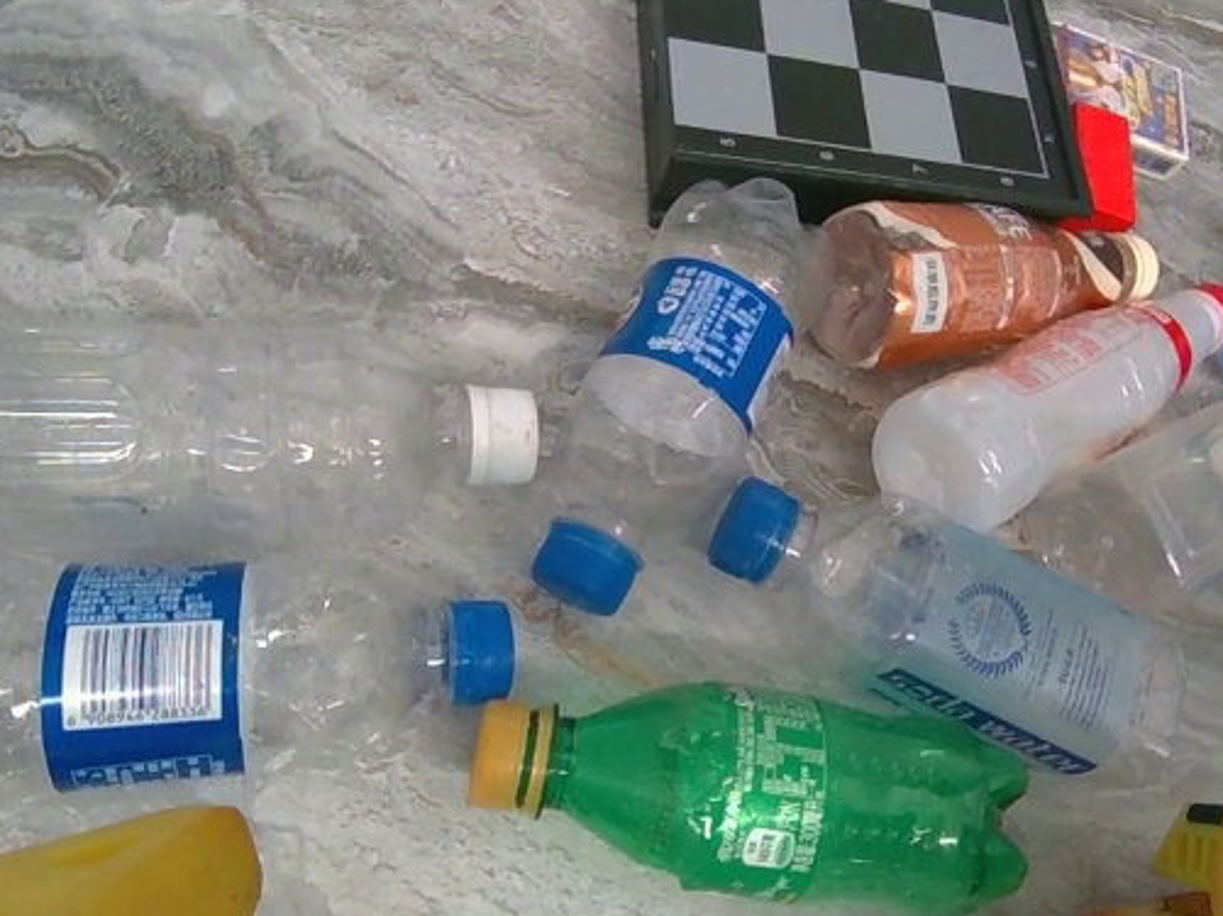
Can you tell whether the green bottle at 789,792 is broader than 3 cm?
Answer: Yes
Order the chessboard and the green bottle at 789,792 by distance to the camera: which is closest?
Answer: The green bottle
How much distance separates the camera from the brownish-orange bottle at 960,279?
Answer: 33.8 cm
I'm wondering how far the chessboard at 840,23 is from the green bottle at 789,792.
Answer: 30.5 cm
